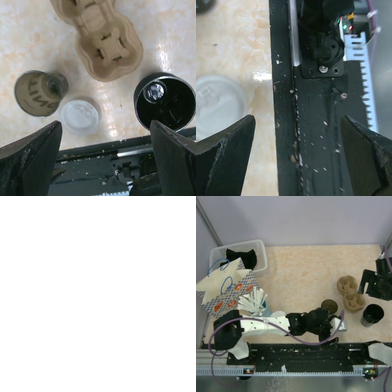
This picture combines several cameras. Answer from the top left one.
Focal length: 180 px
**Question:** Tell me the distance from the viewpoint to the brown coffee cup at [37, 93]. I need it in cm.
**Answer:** Approximately 38.4 cm.

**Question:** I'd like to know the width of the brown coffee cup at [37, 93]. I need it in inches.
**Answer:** Approximately 3.6 in.

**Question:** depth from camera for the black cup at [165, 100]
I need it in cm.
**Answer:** Approximately 34.2 cm.

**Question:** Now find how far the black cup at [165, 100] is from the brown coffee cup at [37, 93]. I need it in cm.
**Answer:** Approximately 27.0 cm.

